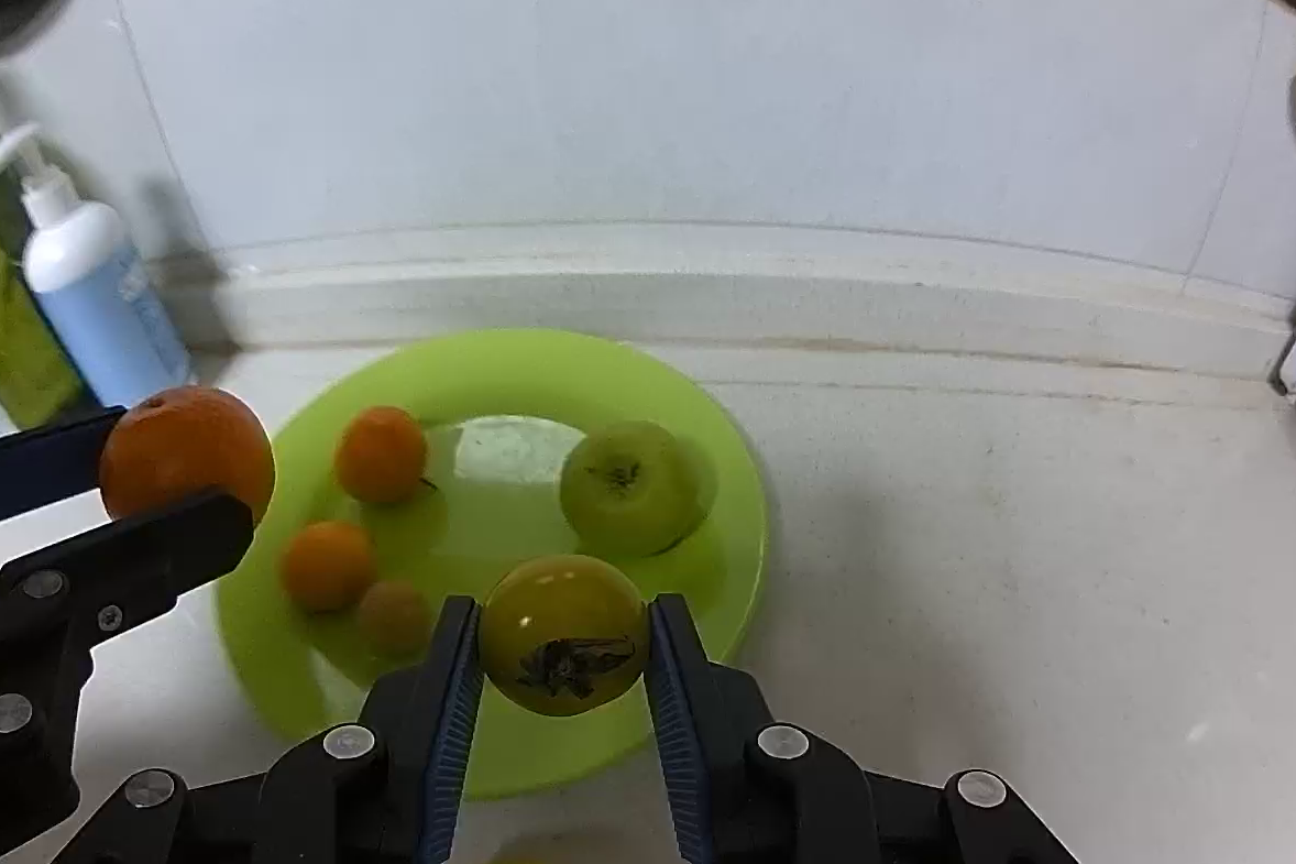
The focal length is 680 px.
### Can you tell me if the green apple is narrow enough for a gripper that opens to 2 cm?
A) Yes
B) No
B

### To put the green apple at the yellow-green fruit at <561, 634>, which way in the frame must it move? Pick up or down.
A) up
B) down
B

### The lime green plate at <728, 467> is the goal; which way does the yellow-green fruit at <561, 634> move relative to the camera: farther or closer?
A) farther
B) closer
A

### To get to the yellow-green fruit at <561, 634>, which way along the depth axis does the green apple move, closer to the camera or farther from it?
A) farther
B) closer
B

### Say whether the yellow-green fruit at <561, 634> appears up or down from the lime green plate at <728, 467> in the image.
A) down
B) up
A

